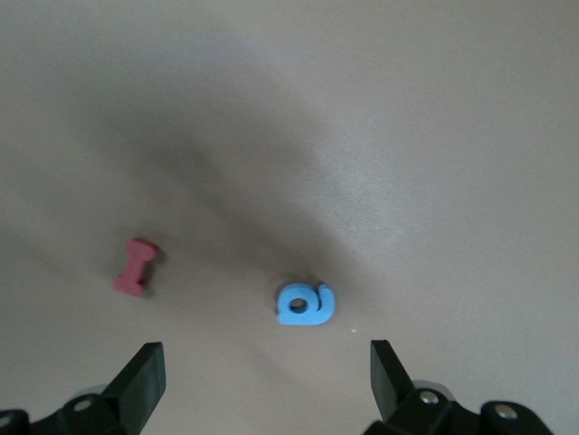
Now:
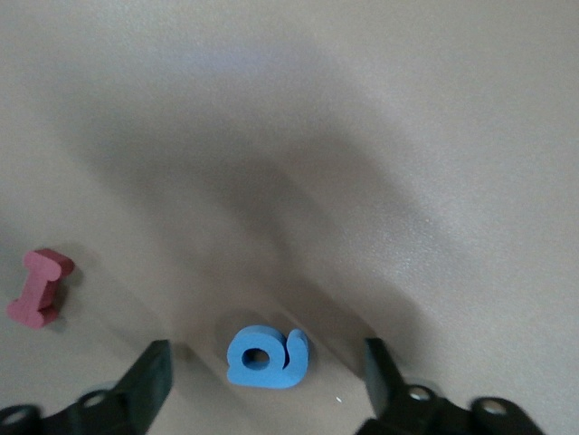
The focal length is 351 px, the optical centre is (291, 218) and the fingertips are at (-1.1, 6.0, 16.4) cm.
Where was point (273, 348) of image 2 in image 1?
[310, 297]
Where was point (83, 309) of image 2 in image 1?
[167, 280]
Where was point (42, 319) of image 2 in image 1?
[139, 289]
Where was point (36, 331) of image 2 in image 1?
[135, 297]
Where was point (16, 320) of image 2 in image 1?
[120, 290]
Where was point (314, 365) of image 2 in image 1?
[338, 307]
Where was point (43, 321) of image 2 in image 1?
[141, 290]
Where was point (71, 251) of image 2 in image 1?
[157, 239]
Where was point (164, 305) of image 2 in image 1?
[228, 274]
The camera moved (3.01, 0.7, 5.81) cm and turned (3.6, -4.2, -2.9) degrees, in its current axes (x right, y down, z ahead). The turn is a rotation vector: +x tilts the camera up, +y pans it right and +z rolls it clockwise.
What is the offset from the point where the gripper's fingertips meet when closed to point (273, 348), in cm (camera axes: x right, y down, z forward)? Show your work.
Same point in image 1: (310, 297)
Lens distortion: small
Corrected for the turn = (310, 297) rotated by (-3.6, 4.2, 2.9) degrees = (332, 323)
Shift in x = 332 - 273 = 59 px
Pixels from centre = 332 - 291 = 41 px
Depth = (focal length × move right - pixels from centre × move ahead) / shift = (351 × 3.01 - 41 × 5.81) / 59 = (1056.51 - 238.21) / 59 = 818.3 / 59 = 13.9 cm
Right of the camera = (x - centre x) × depth / focal length = (273 - 291) × 13.9 / 351 = -0.7 cm
Down from the camera = (y - centre y) × depth / focal length = (348 - 218) × 13.9 / 351 = 5.1 cm
Offset = (right, down, depth) - fingertips = (-0.7, 5.1, 13.9) - (-1.1, 6.0, 16.4) = (0.4, -0.9, -2.5) cm
Would closing now pinch that exact spot? maybe
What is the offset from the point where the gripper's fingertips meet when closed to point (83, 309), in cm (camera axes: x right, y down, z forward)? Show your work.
Same point in image 1: (167, 280)
Lens distortion: small
Corrected for the turn = (167, 280) rotated by (-3.6, 4.2, 2.9) degrees = (190, 296)
Shift in x = 190 - 83 = 107 px
Pixels from centre = 190 - 291 = -101 px
Depth = (focal length × move right - pixels from centre × move ahead) / shift = (351 × 3.01 - (-101) × 5.81) / 107 = (1056.51 - (-586.81)) / 107 = 1643.32 / 107 = 15.4 cm
Right of the camera = (x - centre x) × depth / focal length = (83 - 291) × 15.4 / 351 = -9.1 cm
Down from the camera = (y - centre y) × depth / focal length = (309 - 218) × 15.4 / 351 = 4.0 cm
Offset = (right, down, depth) - fingertips = (-9.1, 4.0, 15.4) - (-1.1, 6.0, 16.4) = (-8.0, -2.0, -1.0) cm
Would closing now pinch that exact spot? no
